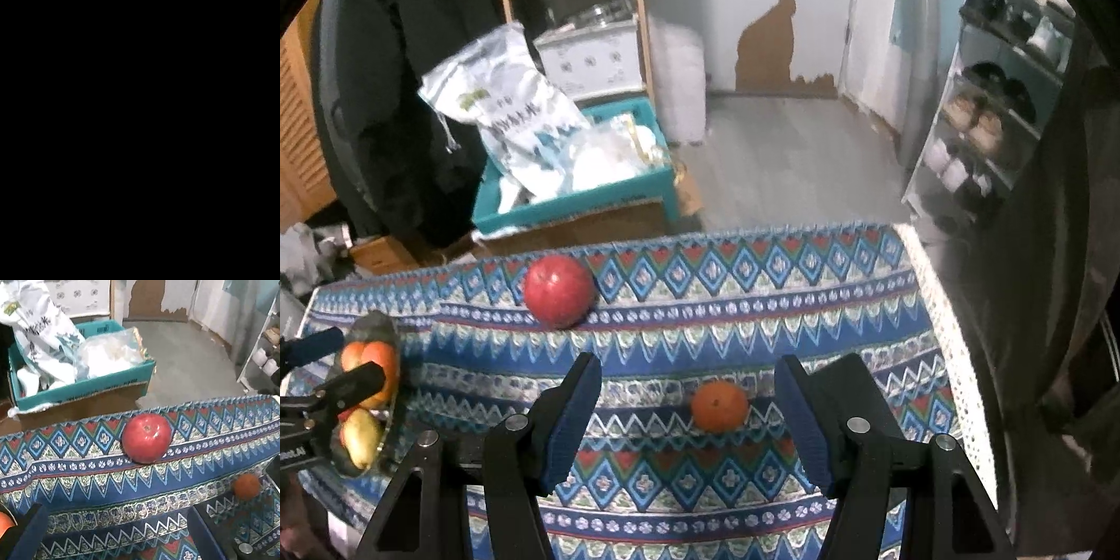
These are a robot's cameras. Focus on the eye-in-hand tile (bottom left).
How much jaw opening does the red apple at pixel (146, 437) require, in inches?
Close to 2.8 in.
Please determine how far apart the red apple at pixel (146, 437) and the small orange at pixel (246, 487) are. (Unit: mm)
The distance is about 182 mm.
